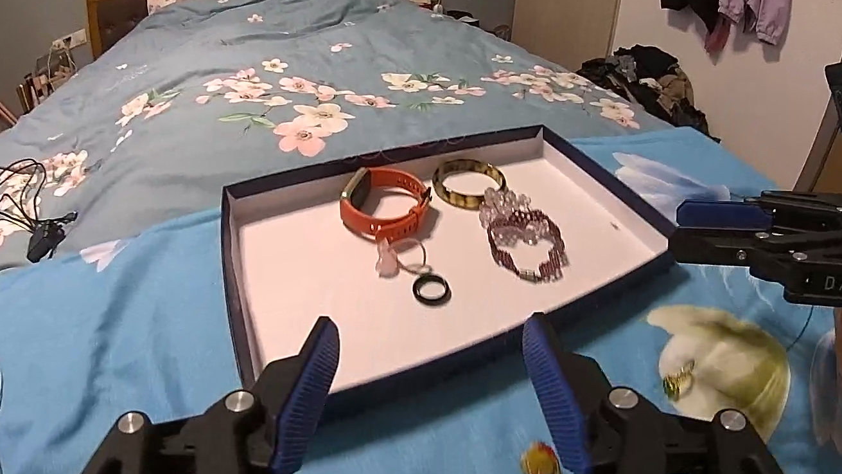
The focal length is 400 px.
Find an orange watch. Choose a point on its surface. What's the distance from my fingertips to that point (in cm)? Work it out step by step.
Where the fingertips would meet: at (429, 325), depth: about 13.1 cm
Orange watch: at (370, 176), depth: about 30.7 cm
Forward = object depth - fingertip depth = 30.7 - 13.1 = 17.6 cm
Right of the fingertips: about -4.6 cm
Down from the fingertips: about -7.0 cm
Total distance = sqrt(forward^2 + right^2 + down^2) = sqrt(17.6^2 + (-4.6)^2 + (-7.0)^2) = 19.5 cm
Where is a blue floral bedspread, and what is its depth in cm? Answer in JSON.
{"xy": [131, 333], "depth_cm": 18.9}
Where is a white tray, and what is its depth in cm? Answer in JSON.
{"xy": [296, 266], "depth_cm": 25.1}
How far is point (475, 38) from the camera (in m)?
1.173
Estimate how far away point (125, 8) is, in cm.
136.2
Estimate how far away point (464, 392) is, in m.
0.189
